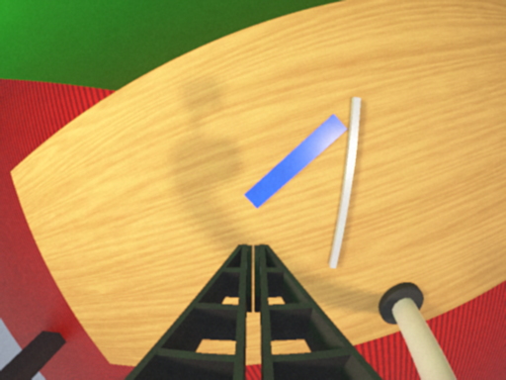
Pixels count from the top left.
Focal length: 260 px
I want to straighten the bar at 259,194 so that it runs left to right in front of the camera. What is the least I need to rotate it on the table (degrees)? ~43°
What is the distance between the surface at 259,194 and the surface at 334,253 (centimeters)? ~15 cm
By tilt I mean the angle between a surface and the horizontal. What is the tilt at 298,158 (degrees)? ~0°
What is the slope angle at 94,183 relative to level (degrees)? ~0°
